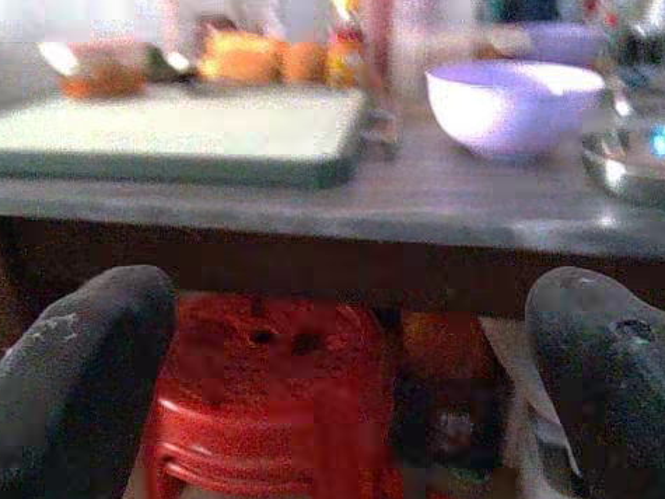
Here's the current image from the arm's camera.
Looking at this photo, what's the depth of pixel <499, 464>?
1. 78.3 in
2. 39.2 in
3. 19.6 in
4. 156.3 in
2
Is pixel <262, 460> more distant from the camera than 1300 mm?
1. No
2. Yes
1
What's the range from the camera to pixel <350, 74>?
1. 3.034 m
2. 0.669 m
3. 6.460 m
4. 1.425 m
2
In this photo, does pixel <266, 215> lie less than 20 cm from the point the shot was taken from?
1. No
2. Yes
1
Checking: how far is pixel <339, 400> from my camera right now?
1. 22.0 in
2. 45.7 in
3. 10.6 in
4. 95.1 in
1
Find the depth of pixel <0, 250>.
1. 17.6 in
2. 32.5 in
1
